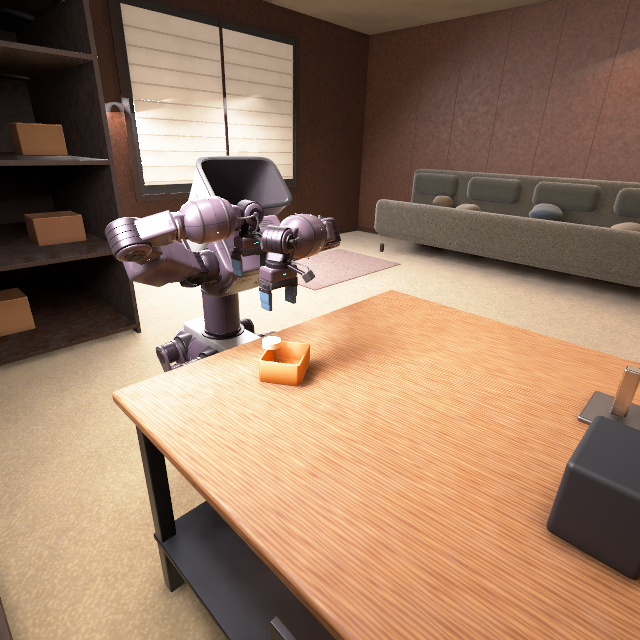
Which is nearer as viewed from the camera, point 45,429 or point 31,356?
point 45,429

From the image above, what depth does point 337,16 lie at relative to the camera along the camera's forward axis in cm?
544.5

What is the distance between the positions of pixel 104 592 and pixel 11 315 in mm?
2357

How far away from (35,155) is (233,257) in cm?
281.2

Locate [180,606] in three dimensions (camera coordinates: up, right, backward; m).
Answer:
(-0.942, -0.459, -1.340)

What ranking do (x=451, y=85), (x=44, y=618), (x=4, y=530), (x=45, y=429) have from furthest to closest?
(x=451, y=85) > (x=45, y=429) > (x=4, y=530) > (x=44, y=618)

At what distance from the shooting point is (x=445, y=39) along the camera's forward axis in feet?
18.190

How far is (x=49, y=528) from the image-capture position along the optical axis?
1594 mm

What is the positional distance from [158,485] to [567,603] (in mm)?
1037

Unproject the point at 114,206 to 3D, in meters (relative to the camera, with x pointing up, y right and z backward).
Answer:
(0.800, -1.448, -2.869)

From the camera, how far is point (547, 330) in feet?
11.469

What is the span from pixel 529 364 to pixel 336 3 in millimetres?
5426

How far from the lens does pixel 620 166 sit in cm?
459.8

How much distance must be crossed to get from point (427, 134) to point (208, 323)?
18.048 feet

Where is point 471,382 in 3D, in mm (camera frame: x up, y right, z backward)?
(-183, 443, -1192)

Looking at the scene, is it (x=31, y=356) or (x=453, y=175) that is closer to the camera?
(x=31, y=356)

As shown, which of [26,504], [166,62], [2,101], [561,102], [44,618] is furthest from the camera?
[561,102]

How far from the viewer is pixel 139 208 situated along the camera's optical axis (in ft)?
15.087

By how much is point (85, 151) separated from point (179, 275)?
2.351 meters

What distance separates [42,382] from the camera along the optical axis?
8.346 feet

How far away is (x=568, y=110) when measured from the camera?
15.738 feet

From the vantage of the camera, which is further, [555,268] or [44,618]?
[555,268]

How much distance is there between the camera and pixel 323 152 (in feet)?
20.764
